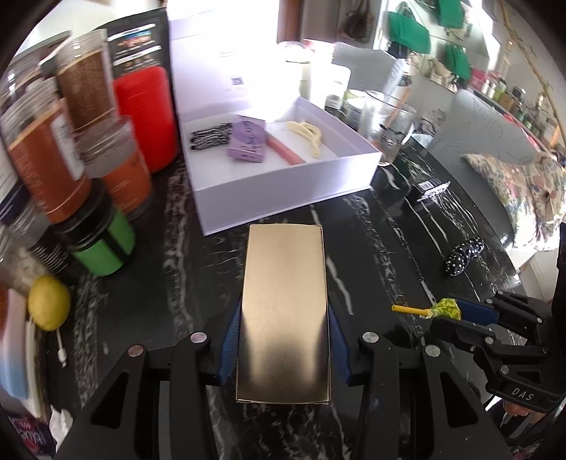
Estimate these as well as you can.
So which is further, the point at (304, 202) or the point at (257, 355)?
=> The point at (304, 202)
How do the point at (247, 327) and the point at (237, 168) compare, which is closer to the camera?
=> The point at (247, 327)
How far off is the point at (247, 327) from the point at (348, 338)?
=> 1.9 inches
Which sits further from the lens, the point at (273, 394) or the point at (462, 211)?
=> The point at (462, 211)
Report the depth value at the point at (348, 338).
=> 3.1 inches
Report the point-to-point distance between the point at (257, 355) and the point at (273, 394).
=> 0.8 inches
